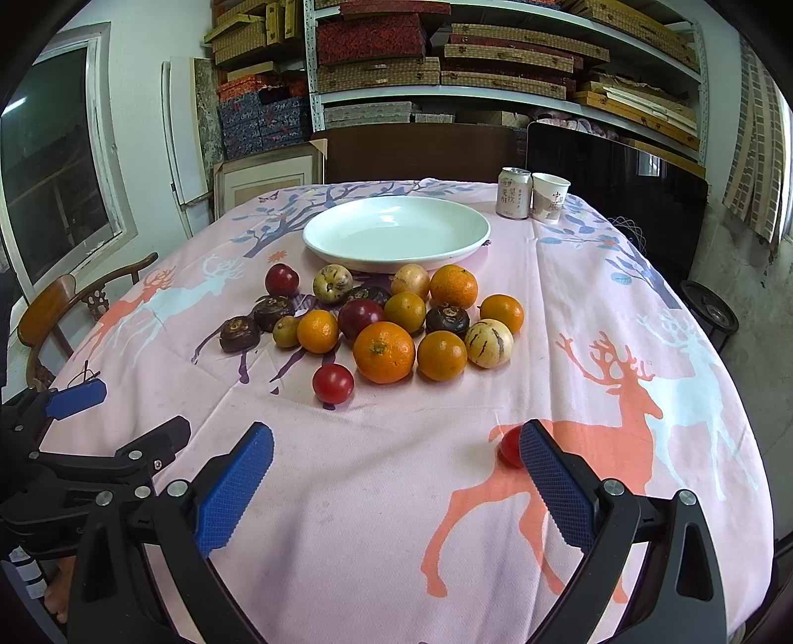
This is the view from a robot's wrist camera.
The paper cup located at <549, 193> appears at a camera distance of 44.2 centimeters.
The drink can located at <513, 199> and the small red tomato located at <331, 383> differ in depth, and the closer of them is the small red tomato.
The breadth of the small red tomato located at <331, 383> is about 3.0 centimeters.
